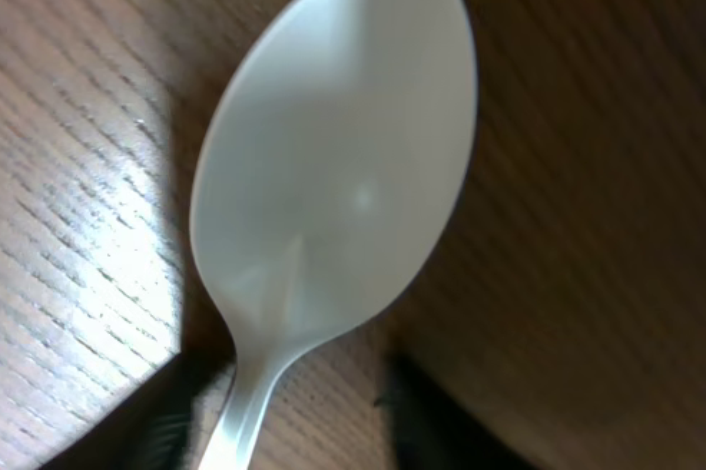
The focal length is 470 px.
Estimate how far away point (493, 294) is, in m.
0.088
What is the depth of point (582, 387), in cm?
9.7
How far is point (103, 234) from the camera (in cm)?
8.3
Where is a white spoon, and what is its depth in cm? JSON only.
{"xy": [331, 169], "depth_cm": 7.0}
